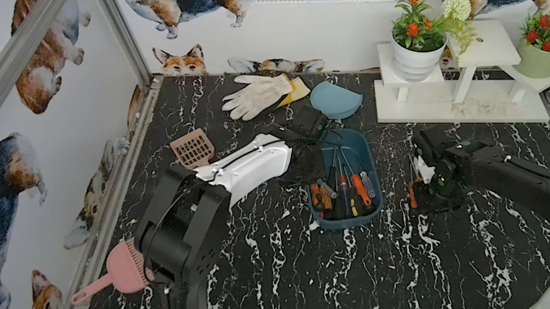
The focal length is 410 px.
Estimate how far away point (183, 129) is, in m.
1.109
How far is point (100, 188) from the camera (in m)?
1.023
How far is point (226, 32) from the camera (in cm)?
115.8
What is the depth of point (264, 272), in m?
0.869
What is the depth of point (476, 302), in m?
0.828
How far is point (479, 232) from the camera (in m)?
0.919
